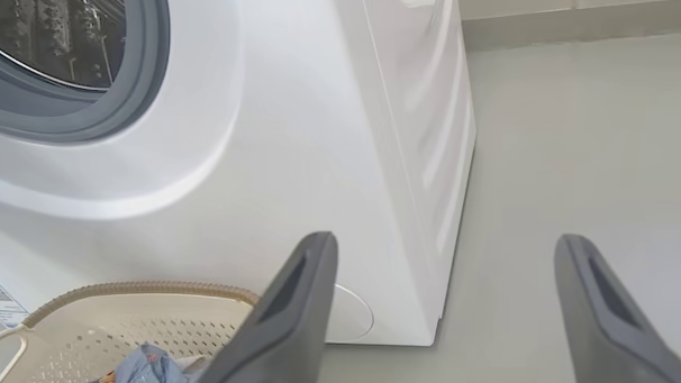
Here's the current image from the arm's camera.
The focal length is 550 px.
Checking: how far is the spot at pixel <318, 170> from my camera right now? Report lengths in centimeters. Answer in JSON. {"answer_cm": 47.9}
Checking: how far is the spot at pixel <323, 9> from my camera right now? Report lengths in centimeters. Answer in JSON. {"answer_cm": 38.7}
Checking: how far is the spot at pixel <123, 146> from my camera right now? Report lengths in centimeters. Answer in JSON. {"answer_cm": 55.7}
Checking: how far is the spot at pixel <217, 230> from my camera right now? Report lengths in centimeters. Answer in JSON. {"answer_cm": 56.4}
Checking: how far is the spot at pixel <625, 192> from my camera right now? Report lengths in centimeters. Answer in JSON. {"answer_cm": 73.2}
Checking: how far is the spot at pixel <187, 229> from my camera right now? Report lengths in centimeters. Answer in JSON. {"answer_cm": 57.4}
